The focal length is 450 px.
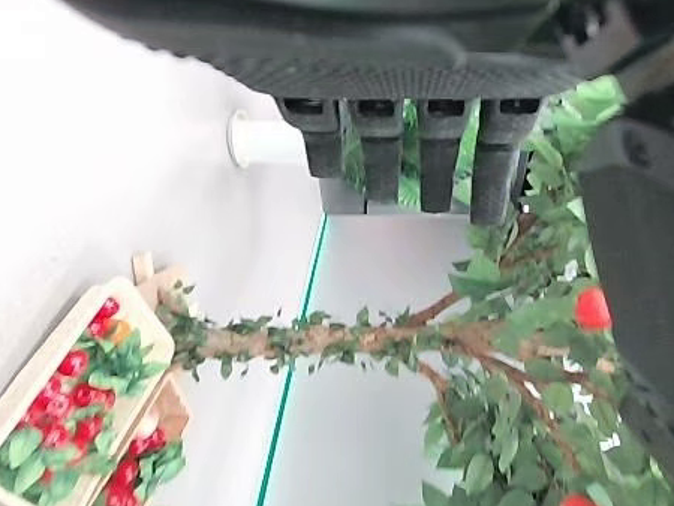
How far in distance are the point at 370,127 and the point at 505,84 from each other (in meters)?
0.064

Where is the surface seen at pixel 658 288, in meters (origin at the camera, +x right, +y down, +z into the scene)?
(0.061, 0.007, 0.079)

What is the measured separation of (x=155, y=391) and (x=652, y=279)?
125.5 cm

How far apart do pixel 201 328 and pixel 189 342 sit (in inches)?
1.79

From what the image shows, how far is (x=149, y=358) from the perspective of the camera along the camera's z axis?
3.855 ft

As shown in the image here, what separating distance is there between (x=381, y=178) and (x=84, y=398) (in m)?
1.046

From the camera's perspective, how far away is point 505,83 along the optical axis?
0.236 feet

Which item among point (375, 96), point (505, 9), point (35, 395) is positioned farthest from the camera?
point (35, 395)

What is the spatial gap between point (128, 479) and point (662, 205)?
128.3 centimetres

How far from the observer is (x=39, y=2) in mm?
931

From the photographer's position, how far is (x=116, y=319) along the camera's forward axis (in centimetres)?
107.5

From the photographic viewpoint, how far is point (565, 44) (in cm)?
5.6

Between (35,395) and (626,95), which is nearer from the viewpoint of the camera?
(626,95)

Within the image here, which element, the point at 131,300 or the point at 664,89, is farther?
the point at 131,300

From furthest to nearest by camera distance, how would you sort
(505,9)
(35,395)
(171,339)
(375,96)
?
(171,339) > (35,395) > (375,96) > (505,9)

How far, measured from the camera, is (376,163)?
0.150m

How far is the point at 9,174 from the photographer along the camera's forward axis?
2.899 ft

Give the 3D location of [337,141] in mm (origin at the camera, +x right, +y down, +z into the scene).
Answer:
(1, -36, 148)

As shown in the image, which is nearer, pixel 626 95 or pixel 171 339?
pixel 626 95

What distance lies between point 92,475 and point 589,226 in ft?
3.852

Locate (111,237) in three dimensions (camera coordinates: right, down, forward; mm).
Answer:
(-525, -40, 1168)

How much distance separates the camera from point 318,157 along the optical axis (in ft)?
0.514

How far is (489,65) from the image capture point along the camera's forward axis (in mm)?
64
